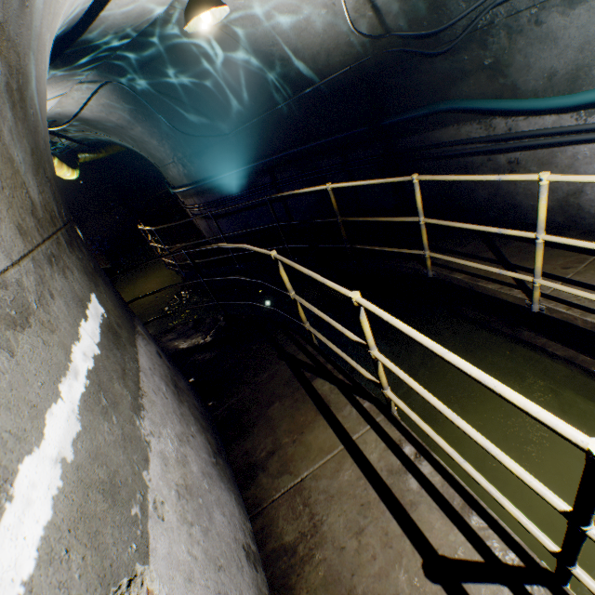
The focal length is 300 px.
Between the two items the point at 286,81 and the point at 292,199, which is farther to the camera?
the point at 292,199

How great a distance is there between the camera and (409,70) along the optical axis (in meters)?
3.82

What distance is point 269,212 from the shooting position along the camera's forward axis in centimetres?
701

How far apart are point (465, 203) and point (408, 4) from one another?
8.22 feet

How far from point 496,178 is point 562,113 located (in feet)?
4.65

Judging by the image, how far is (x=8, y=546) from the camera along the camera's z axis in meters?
0.64

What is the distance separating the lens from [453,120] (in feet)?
12.7

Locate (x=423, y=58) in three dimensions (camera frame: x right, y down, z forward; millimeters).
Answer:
(1532, -2912, 3619)

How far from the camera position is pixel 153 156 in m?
7.28

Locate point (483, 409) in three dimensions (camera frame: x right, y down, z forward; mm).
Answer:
(2022, 1215, 3227)

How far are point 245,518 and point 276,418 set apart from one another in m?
0.85

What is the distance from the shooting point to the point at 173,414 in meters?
2.06

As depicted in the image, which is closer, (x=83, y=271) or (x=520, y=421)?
(x=83, y=271)

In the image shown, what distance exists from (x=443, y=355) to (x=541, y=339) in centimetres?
288

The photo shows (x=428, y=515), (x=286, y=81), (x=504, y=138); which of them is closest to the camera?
(x=428, y=515)

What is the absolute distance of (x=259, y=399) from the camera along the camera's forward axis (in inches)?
125

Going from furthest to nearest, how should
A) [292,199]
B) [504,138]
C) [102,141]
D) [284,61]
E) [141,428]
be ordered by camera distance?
[102,141], [292,199], [284,61], [504,138], [141,428]

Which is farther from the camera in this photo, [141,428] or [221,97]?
[221,97]

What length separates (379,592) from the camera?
5.53ft

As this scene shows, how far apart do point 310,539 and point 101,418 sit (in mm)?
1651

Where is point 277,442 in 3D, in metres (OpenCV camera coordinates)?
(-0.18, 1.31, 2.69)

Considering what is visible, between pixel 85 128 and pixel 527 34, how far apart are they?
8.38m

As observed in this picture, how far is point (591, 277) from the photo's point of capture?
287 cm
